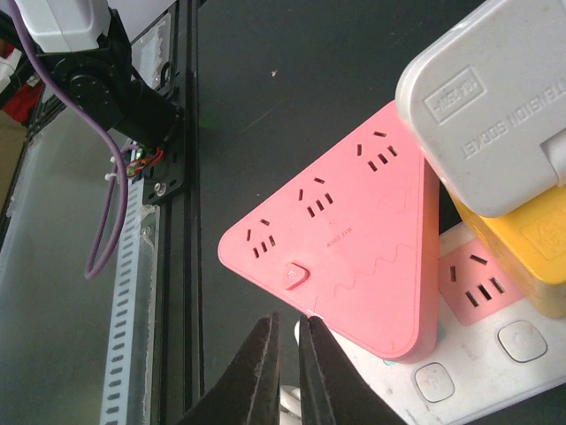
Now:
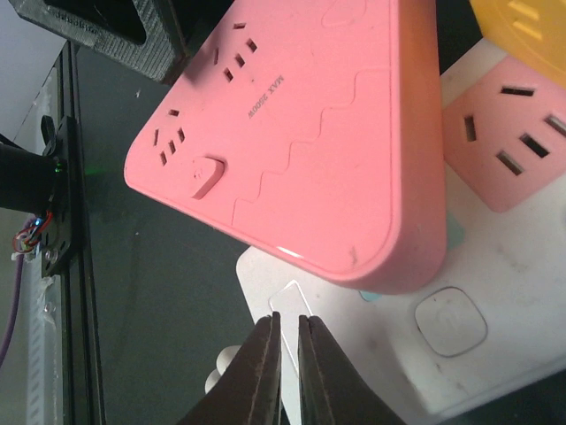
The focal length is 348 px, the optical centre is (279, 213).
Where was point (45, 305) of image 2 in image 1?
[143, 228]
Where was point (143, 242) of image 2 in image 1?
hidden
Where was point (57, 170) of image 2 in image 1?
[177, 116]
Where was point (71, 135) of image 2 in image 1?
[188, 86]
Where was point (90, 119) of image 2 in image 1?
[210, 77]
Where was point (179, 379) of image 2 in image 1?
[288, 318]
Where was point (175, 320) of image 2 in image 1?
hidden
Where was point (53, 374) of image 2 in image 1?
[147, 286]
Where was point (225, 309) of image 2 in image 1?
hidden
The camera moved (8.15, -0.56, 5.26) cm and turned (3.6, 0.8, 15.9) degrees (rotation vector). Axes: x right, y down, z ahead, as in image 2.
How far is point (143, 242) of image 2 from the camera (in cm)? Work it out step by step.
In image 1: hidden, so can't triangulate
Depth ≈ 24.9 cm
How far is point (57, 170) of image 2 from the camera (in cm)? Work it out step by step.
In image 1: (177, 116)
Lens distortion: small
Corrected for the turn = (177, 116) rotated by (-3.6, -0.8, -15.9) degrees = (154, 170)
Disparity in x = 154 - 57 = 97 px
Pixels from centre = 154 - 279 = -125 px
Depth = (focal length · move right - pixels from centre · move ahead) / disparity = (348 · 8.15 - (-125) · 5.26) / 97 = (2836.2 - (-657.5)) / 97 = 3493.7 / 97 = 36.0 cm
